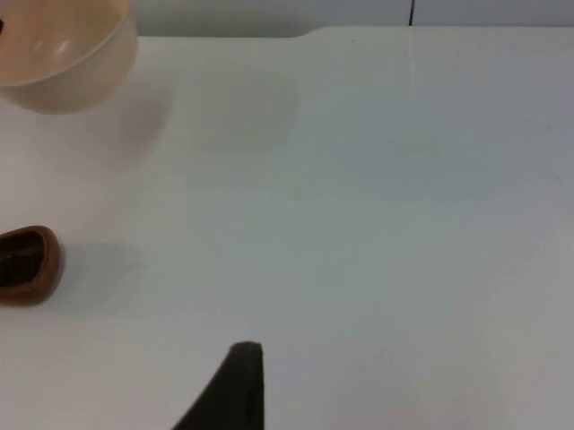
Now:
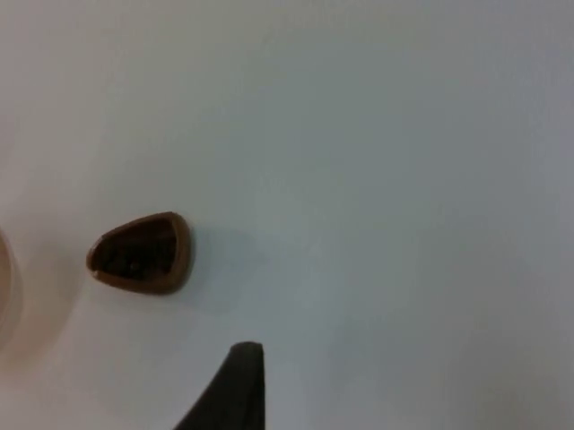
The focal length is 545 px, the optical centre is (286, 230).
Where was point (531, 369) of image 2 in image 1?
[378, 333]
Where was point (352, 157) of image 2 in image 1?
[219, 181]
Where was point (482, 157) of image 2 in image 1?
[328, 177]
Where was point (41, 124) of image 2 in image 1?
out of view
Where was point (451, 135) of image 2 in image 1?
[303, 163]
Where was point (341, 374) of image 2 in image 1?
[209, 357]
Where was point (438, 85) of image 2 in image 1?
[290, 128]
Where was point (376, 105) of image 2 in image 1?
[239, 143]
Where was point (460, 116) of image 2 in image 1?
[309, 150]
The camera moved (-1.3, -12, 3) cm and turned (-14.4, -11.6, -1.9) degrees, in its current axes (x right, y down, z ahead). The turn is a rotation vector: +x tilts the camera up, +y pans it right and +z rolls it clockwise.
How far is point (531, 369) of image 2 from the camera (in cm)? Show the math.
In image 1: (378, 333)
Lens distortion: small
Without the rotation = (378, 333) rotated by (14.4, 11.6, 1.9) degrees = (494, 201)
Shift in y = 201 − 369 = -168 px
Pixels from centre = 201 − 230 = -29 px
Depth = (focal length × move down − pixels from centre × move ahead) / shift = (545 × (-12) − (-29) × 3) / (-168) = (-6540 − (-87)) / (-168) = -6453 / (-168) = 38.4 cm
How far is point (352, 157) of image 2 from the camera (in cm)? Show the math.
In image 1: (219, 181)
Lens distortion: small
Without the rotation = (219, 181) rotated by (14.4, 11.6, 1.9) degrees = (334, 36)
Shift in y = 36 − 157 = -121 px
Pixels from centre = 36 − 230 = -194 px
Depth = (focal length × move down − pixels from centre × move ahead) / shift = (545 × (-12) − (-194) × 3) / (-121) = (-6540 − (-582)) / (-121) = -5958 / (-121) = 49.2 cm
